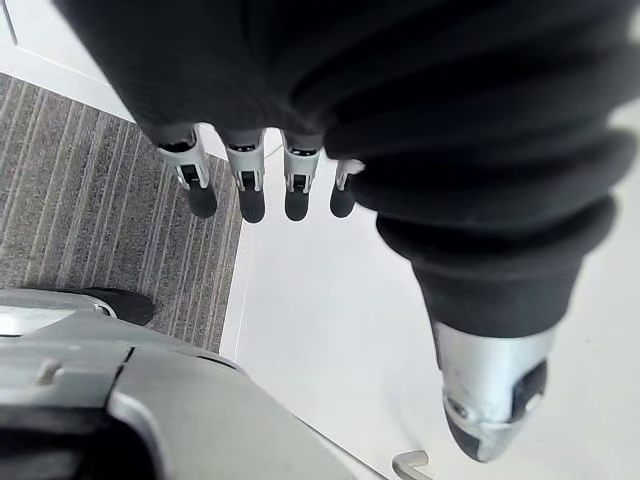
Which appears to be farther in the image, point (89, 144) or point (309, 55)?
point (89, 144)

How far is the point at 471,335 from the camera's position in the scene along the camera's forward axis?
0.06m

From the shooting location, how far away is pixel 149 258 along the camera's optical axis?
0.52 meters

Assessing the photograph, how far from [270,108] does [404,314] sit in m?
0.23

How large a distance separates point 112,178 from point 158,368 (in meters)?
0.54

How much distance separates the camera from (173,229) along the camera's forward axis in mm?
542

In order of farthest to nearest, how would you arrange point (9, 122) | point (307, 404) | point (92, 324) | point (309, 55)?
point (9, 122), point (307, 404), point (92, 324), point (309, 55)

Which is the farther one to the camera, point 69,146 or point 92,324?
point 69,146

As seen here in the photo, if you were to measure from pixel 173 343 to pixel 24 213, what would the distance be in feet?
1.67

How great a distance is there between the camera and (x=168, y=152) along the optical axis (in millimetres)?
115

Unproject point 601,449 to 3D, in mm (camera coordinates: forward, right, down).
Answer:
(141, 130, 96)

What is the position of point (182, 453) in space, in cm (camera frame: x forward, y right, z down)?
(5.0, -2.4, 3.4)

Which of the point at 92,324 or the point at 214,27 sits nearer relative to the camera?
the point at 214,27

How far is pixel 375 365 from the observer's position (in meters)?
0.28

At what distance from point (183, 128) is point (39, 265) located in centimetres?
51.4

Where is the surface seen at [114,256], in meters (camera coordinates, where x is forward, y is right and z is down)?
(0.491, -0.347, 0.015)

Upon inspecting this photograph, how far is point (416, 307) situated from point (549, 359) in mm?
102

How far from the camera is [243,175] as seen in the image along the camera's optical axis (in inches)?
6.14

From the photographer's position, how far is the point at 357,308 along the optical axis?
319mm

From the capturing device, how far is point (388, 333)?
0.910ft

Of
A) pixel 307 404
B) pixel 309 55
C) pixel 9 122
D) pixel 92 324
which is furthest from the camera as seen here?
pixel 9 122

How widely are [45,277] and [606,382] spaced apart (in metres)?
0.63

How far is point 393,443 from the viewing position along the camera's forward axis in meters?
0.25
